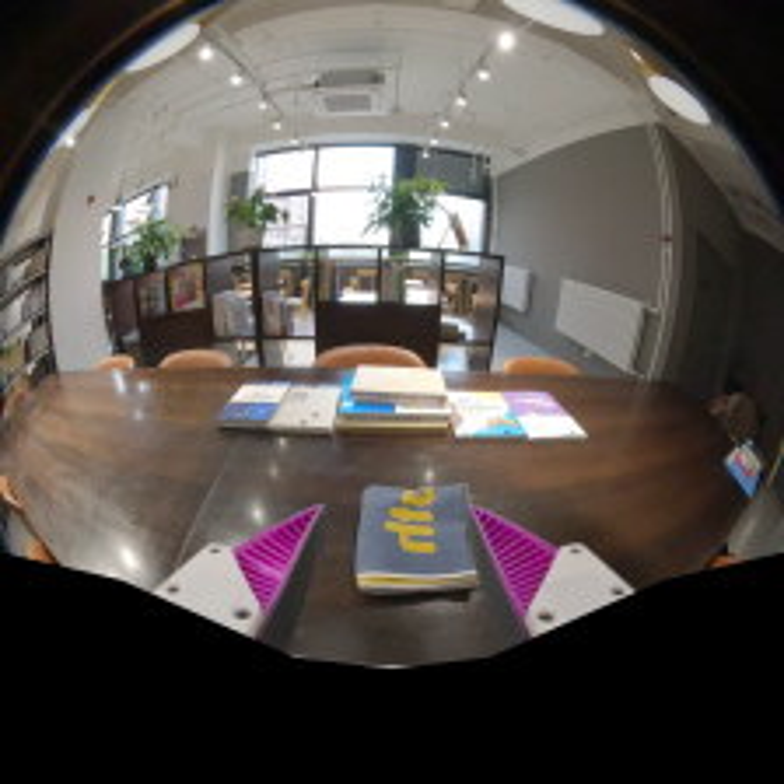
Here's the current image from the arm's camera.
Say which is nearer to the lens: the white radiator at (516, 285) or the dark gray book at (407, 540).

the dark gray book

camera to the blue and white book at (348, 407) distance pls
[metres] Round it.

about 0.71 meters

